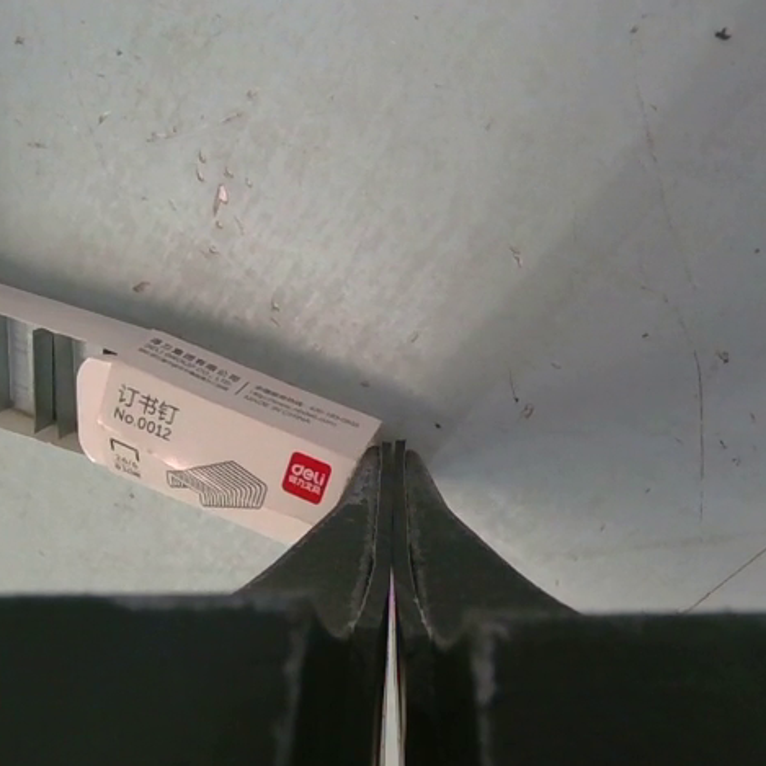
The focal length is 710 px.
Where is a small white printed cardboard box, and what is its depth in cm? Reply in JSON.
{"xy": [84, 381], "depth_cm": 14.3}
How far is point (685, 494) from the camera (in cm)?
13.9
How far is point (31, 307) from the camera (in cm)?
15.3
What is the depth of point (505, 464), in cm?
14.7
